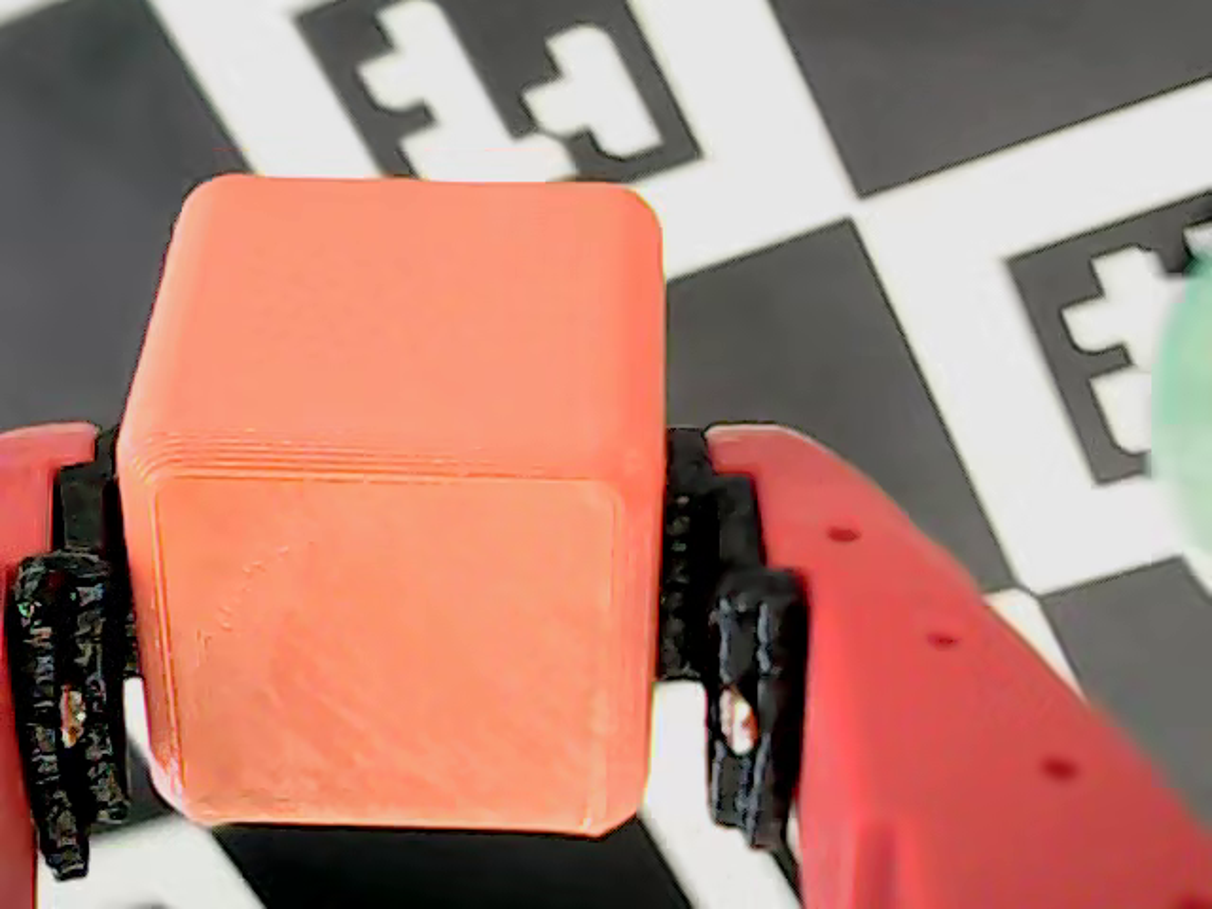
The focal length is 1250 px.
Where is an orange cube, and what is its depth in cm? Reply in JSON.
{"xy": [392, 436], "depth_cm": 10.4}
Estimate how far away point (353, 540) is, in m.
0.105
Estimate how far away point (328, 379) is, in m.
0.107
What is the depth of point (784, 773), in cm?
10.2
